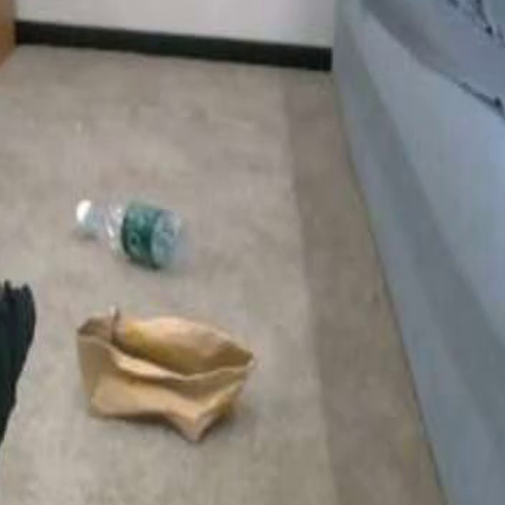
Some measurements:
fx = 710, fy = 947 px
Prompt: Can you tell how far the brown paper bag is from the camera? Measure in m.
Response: 0.759 m

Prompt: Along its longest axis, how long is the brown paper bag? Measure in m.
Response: 0.170 m

